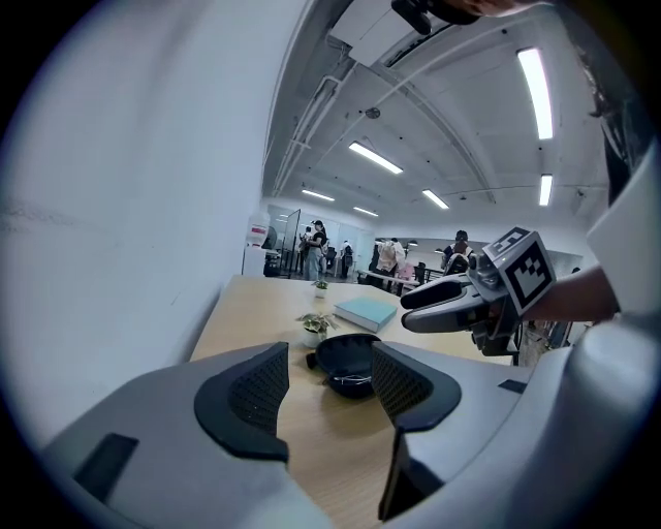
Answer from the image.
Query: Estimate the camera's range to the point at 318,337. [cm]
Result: 30.4
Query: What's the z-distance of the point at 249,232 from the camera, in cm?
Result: 196.4
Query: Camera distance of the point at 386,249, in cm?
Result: 240.8
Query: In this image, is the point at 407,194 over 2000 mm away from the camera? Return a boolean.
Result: True
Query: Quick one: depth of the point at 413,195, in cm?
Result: 476.3
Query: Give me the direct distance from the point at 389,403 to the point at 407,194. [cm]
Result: 601.0
